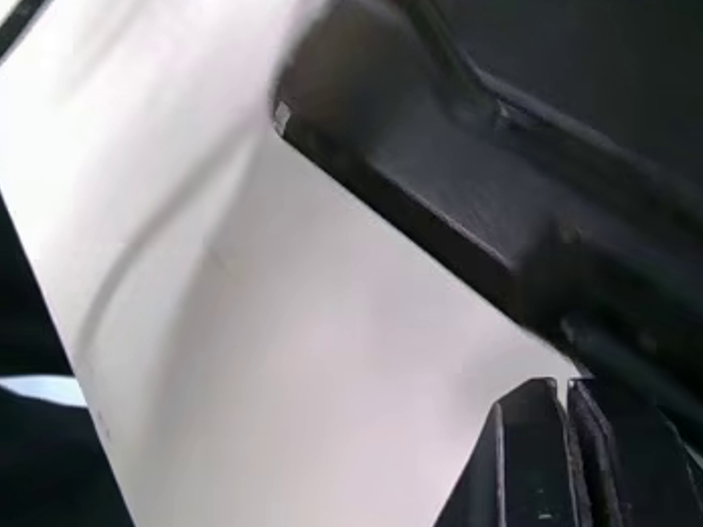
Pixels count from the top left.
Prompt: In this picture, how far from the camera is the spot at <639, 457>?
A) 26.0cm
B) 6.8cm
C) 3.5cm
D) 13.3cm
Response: B) 6.8cm

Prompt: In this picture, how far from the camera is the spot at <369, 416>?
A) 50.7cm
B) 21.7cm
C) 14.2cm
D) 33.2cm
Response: C) 14.2cm

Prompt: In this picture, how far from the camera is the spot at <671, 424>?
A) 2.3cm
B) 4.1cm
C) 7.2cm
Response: C) 7.2cm

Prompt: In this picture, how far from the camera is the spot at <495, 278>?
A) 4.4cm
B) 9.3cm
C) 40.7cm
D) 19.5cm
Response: B) 9.3cm

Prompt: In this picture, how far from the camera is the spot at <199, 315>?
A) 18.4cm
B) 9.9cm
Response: A) 18.4cm

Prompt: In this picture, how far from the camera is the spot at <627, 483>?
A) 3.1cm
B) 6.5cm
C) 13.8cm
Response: B) 6.5cm

